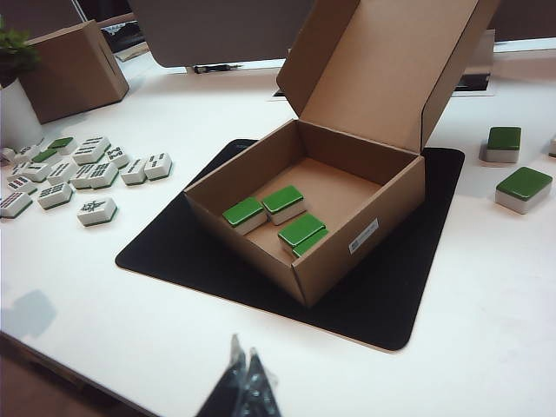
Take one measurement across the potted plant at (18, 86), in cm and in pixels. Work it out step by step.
Real size ≈ 24.6 cm
Endpoints: (16, 30), (22, 147)
Size in the image = √((22 - 16)² + (147 - 30)²) = 117 px
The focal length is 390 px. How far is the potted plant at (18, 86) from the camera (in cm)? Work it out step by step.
Distance = focal length × real size / size in the image = 390 × 24.6 / 117 = 82.0 cm
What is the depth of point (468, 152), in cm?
48.8
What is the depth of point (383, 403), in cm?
29.2
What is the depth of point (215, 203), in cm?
49.6
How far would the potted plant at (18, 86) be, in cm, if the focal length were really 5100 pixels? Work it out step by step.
Distance = focal length × real size / size in the image = 5100 × 24.6 / 117 = 1072.3 cm
